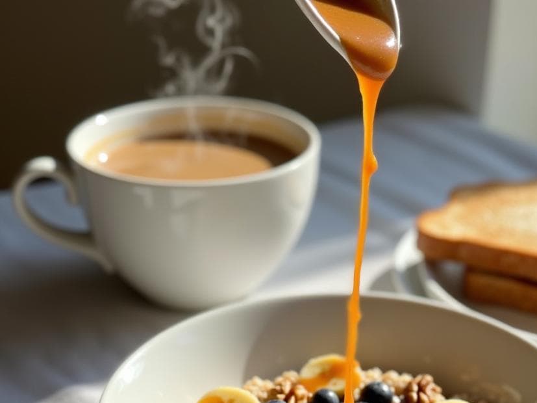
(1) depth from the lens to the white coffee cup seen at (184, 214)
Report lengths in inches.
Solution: 23.6 in or so.
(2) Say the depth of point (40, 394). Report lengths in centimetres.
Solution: Somewhere near 58.6 cm.
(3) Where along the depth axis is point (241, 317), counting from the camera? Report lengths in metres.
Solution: Close to 0.559 m.
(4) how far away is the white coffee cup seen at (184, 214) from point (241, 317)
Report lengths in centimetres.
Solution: I get 7.0 cm.
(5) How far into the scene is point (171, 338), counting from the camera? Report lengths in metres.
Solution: Estimated at 0.533 m.
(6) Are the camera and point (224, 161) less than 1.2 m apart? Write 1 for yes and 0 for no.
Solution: 1
